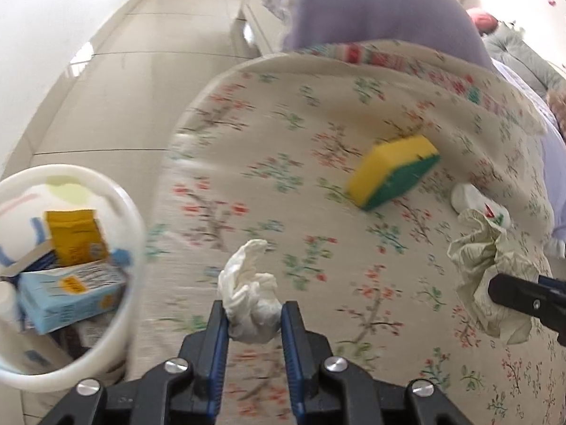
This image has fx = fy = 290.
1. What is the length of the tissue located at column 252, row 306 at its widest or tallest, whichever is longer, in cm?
4.2 cm
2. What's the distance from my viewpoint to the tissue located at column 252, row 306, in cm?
11.0 cm
